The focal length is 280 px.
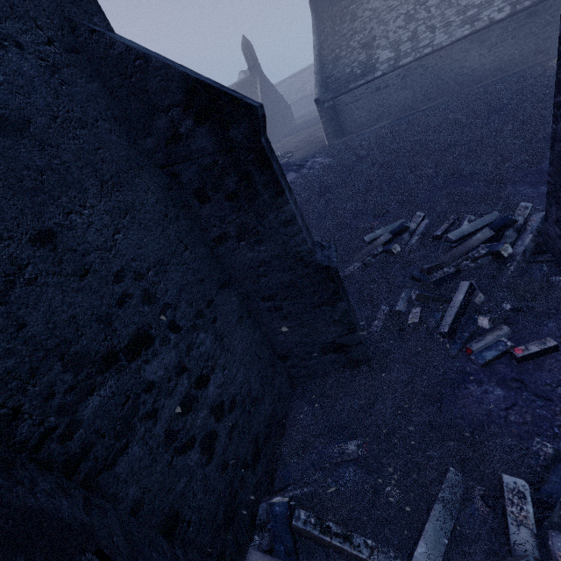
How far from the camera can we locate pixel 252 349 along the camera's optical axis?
3.66 meters

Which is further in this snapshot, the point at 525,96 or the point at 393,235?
the point at 525,96

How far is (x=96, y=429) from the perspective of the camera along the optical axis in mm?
1945

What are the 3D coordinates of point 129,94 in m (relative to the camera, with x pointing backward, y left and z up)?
(-2.41, 1.30, 1.60)

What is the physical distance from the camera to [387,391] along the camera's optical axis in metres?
3.86

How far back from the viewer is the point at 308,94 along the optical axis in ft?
244

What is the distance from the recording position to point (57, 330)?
1.83 meters

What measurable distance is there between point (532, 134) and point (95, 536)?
41.1ft

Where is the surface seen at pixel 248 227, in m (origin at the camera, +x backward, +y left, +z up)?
(-3.10, 0.35, 0.59)

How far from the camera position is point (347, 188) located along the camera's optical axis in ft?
36.2

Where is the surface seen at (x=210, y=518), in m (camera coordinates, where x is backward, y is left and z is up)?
(-2.69, 0.67, -2.28)

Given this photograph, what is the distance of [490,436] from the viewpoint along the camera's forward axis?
306cm

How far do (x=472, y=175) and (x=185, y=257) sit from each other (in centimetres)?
899

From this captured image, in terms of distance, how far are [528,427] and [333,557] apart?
2.59 meters

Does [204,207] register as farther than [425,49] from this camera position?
No

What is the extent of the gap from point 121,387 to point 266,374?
209cm

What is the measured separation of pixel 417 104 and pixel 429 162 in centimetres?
1337

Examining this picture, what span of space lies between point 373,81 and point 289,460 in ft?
76.9

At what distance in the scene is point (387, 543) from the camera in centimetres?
266

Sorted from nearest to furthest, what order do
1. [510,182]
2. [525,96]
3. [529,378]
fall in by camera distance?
[529,378] < [510,182] < [525,96]

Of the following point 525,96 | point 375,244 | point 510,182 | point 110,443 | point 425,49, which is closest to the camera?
point 110,443

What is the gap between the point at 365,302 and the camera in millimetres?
5496

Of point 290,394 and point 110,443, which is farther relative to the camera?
point 290,394
